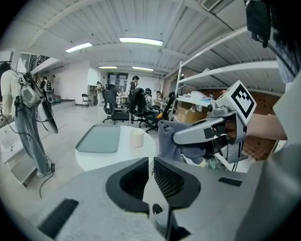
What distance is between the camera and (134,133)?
1.364 ft

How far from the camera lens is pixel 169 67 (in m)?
3.87

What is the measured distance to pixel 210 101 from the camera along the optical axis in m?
0.77

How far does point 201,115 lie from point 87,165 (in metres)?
1.52

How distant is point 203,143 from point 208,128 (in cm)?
4.6

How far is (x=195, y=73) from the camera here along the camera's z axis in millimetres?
1925

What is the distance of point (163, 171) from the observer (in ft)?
0.28

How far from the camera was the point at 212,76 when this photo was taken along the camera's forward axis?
0.76 metres

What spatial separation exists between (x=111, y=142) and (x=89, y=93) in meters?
5.03

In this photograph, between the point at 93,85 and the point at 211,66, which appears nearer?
the point at 211,66

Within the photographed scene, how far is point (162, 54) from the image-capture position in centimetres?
260.2

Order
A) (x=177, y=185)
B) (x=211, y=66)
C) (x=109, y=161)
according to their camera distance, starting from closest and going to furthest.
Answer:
(x=177, y=185), (x=109, y=161), (x=211, y=66)

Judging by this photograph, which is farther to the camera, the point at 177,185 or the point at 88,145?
the point at 88,145

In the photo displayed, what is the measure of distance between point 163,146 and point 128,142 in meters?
0.36

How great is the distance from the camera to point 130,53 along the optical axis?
9.150 ft

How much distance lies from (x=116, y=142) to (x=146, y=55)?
4.05 meters

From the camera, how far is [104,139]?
0.43 metres

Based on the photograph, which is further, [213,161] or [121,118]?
[121,118]

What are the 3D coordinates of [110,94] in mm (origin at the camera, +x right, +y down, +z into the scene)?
(-789, -513, 1306)

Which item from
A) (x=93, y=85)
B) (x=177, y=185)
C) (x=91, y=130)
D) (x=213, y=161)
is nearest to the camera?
(x=177, y=185)

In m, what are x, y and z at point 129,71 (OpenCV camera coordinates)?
(-1.427, -3.310, 4.408)

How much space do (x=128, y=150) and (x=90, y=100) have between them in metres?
4.85

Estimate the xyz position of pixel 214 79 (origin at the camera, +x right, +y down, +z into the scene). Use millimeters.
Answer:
(934, -599, 805)
